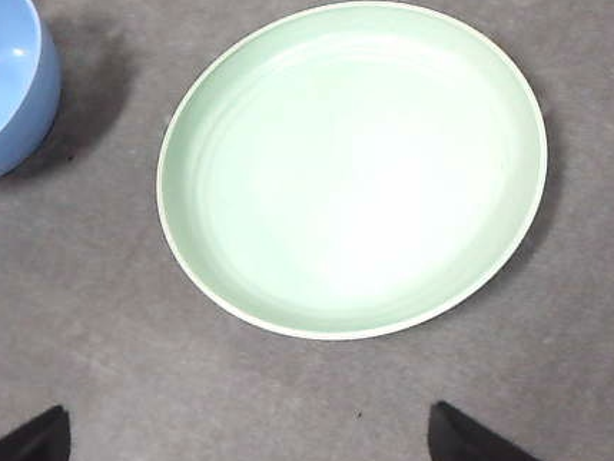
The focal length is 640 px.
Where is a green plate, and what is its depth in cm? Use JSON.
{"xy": [354, 166], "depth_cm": 35.4}
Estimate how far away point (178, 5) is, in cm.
43.9
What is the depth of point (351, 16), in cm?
37.4
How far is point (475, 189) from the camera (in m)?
0.331
